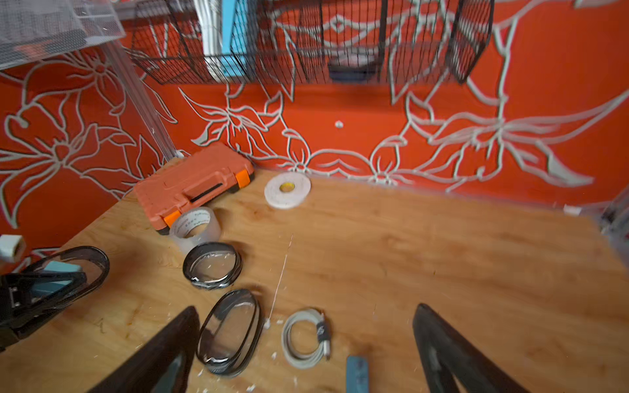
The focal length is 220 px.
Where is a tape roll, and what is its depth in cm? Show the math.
Location: (287, 189)
Edges: (264, 190), (309, 190)
Span in the image = 309 - 264 = 45 px
Physical span ≈ 12.2 cm
Distance = focal length · physical span / span in the image = 220 · 12.2 / 45 = 59.6 cm
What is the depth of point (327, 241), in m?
0.46
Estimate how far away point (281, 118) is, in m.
0.60
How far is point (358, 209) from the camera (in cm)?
52.0
